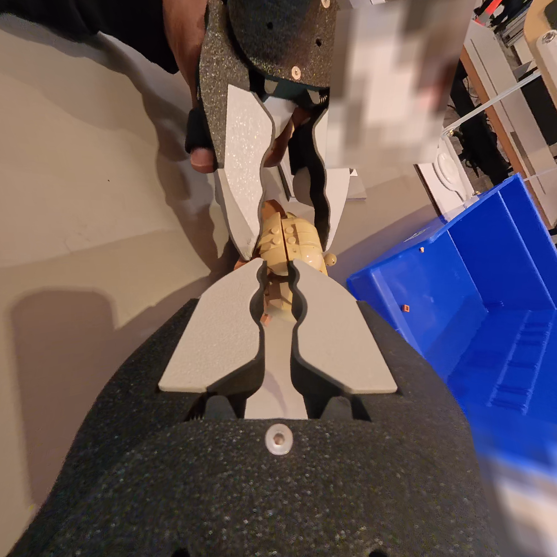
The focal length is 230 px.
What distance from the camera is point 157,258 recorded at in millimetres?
179

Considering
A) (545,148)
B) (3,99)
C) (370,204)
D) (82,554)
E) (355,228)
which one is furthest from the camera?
(545,148)

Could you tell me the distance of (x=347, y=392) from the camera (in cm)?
6.3

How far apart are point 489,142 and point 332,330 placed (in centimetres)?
209.1

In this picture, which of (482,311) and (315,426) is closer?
(315,426)

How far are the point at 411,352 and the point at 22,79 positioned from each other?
0.289 metres

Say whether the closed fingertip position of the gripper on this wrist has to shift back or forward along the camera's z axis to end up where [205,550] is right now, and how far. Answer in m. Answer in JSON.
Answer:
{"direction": "back", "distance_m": 0.107}

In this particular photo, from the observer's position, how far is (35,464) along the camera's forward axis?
127 mm

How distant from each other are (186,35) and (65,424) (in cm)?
24.3

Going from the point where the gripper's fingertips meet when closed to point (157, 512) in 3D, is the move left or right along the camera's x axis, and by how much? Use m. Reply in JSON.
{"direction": "left", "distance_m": 0.020}

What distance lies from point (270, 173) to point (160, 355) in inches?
8.81

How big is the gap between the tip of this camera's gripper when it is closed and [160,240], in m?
0.102

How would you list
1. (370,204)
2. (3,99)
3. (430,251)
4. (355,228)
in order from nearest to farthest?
(3,99) < (355,228) < (370,204) < (430,251)

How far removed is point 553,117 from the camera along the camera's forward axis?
1.653 meters

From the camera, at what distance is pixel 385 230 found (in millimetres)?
319

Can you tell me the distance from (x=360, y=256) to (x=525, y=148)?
170.0 cm

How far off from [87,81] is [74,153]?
0.066m

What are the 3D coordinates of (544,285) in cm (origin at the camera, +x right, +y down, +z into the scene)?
(38.2, 0.9, 33.6)

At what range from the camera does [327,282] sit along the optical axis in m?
0.106

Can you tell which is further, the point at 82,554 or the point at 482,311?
the point at 482,311

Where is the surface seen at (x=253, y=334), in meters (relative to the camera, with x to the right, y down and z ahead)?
(-0.008, 0.019, 0.079)

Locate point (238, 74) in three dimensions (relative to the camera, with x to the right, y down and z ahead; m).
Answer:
(-0.020, -0.105, 0.120)

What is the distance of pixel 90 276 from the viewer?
0.157 metres

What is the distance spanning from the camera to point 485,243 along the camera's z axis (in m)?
0.364

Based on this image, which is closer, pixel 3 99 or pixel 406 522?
pixel 406 522

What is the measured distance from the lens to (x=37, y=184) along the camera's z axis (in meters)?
0.154

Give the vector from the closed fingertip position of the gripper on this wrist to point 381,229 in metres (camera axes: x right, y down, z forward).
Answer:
(0.140, -0.056, 0.171)
